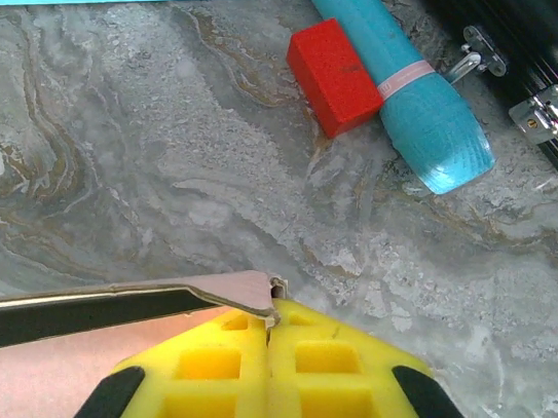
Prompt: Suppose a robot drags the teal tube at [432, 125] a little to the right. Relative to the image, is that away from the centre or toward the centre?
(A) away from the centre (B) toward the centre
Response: A

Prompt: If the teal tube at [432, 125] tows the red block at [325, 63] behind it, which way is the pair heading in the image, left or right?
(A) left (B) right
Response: B

